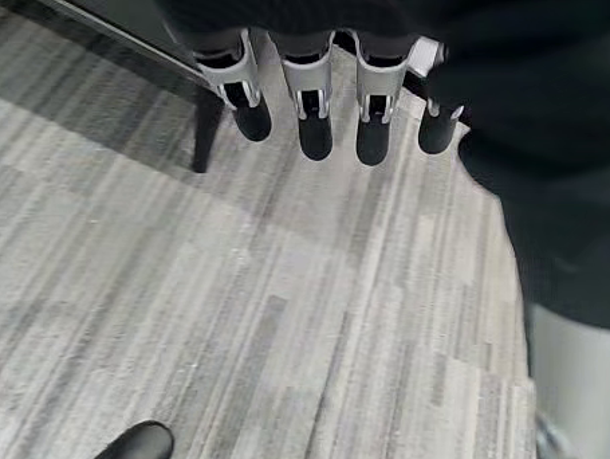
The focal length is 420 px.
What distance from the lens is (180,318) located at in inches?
22.99

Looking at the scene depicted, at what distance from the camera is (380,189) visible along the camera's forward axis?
0.774 metres

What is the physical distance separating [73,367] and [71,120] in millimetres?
328

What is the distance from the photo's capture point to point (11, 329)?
52.3cm

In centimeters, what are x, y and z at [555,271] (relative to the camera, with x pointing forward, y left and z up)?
(6.0, -3.8, -0.6)

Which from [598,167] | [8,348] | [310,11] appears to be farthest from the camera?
[8,348]

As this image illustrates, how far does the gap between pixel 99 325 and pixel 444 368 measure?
0.516 meters

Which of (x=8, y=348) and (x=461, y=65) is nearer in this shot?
(x=461, y=65)

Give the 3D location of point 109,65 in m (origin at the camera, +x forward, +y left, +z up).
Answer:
(0.669, 0.290, 0.247)

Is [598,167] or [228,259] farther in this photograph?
[228,259]

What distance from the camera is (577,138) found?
49 mm

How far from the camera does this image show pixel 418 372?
0.678 metres

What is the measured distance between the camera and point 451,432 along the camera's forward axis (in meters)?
0.663

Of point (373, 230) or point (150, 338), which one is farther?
point (373, 230)

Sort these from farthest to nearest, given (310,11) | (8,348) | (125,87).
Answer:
(125,87)
(8,348)
(310,11)

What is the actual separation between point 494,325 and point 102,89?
761mm

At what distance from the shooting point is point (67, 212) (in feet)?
1.905

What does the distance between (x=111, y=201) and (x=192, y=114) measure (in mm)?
186

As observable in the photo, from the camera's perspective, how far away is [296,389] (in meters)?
0.604

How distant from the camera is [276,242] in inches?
26.16

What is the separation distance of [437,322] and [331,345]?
20.8cm

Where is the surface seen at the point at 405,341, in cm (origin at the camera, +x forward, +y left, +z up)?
(68.8, -16.7, -18.5)

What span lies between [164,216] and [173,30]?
55.8 cm
